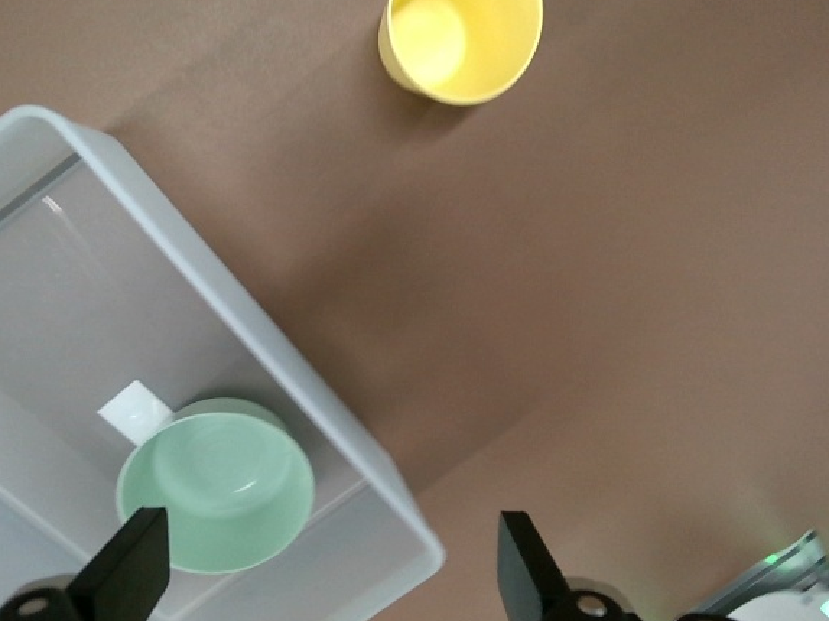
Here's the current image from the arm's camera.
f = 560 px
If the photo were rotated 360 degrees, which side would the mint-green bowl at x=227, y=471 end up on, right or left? left
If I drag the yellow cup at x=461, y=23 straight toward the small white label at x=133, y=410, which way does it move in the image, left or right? left
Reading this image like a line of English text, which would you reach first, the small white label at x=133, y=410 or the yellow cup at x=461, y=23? the small white label
